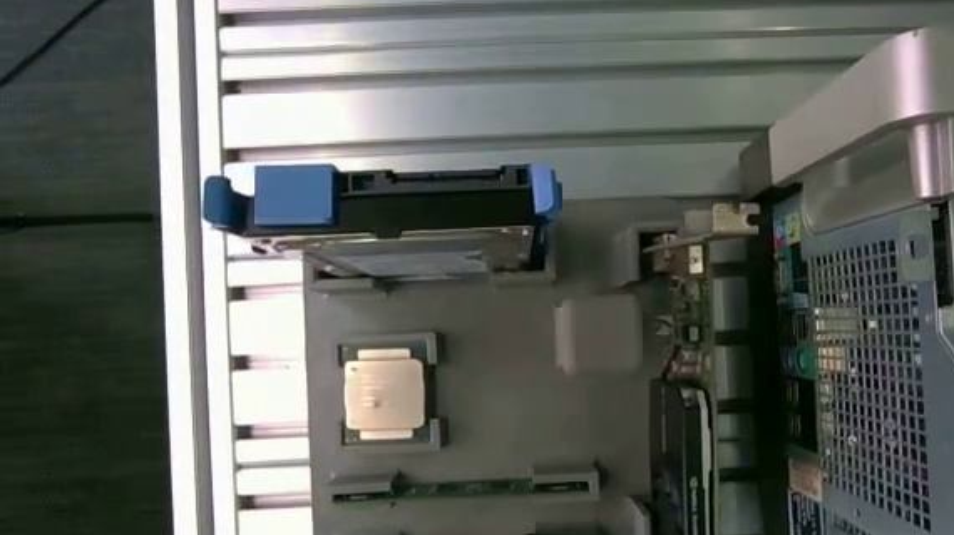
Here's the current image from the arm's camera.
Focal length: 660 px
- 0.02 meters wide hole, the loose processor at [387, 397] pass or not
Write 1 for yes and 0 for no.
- 0
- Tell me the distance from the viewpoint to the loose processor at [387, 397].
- Somewhere near 0.356 meters.
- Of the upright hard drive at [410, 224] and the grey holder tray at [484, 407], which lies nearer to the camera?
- The upright hard drive, by the look of it.
